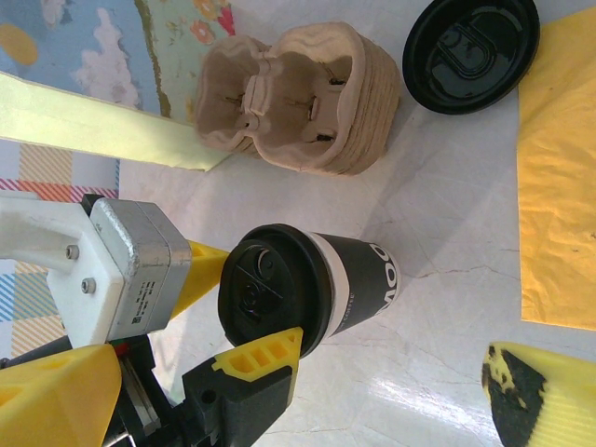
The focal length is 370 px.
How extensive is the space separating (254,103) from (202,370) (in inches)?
8.79

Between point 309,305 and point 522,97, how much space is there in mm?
203

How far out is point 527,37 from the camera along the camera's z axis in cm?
23.3

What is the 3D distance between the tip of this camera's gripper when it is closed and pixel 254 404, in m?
0.086

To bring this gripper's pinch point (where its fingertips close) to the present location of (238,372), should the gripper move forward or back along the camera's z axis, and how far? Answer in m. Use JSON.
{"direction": "forward", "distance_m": 0.072}

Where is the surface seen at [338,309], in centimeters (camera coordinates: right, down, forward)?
(2.8, 5.3, 22.8)

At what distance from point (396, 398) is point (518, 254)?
0.508 ft

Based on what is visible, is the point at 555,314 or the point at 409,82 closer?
the point at 555,314

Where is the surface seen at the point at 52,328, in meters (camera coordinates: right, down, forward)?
(-0.478, 0.205, 0.719)

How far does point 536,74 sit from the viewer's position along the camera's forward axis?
0.243 metres

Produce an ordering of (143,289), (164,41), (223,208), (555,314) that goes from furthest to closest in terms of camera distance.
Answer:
(223,208) → (164,41) → (555,314) → (143,289)

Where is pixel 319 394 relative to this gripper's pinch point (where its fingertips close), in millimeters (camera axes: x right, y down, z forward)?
(25, 135, 273)

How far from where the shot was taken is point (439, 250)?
0.946 feet

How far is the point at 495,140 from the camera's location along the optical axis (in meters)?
0.261

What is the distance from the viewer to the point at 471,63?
0.881 ft

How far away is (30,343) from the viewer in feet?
2.269

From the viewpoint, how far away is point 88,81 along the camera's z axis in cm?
32.0

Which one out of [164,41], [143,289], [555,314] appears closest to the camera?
[143,289]

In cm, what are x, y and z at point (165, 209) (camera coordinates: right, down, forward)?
(-21.5, -2.5, 61.1)

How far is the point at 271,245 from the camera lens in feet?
0.723

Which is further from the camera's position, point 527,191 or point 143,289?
point 527,191

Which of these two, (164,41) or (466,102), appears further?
(164,41)

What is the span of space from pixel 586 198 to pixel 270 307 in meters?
0.204

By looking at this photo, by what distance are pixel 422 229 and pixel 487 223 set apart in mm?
50

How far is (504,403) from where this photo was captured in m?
0.084

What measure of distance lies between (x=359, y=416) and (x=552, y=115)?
0.937 feet

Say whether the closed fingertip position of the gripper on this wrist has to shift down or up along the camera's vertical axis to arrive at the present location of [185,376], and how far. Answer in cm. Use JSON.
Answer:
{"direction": "down", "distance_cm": 3.1}
